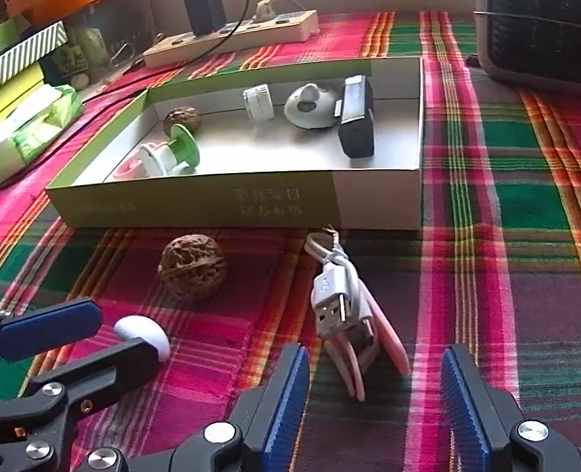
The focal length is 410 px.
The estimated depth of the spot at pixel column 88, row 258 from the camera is 24 centimeters.
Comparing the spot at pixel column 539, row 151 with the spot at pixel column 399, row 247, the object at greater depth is the spot at pixel column 539, row 151.
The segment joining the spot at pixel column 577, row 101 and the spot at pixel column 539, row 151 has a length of 10 centimeters.
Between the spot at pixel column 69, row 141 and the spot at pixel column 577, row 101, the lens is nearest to the spot at pixel column 577, row 101.
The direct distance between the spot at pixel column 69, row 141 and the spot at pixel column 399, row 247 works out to 40 centimeters.
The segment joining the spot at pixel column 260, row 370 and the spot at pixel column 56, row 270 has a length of 17 centimeters.
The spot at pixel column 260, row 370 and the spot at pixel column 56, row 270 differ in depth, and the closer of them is the spot at pixel column 260, row 370.
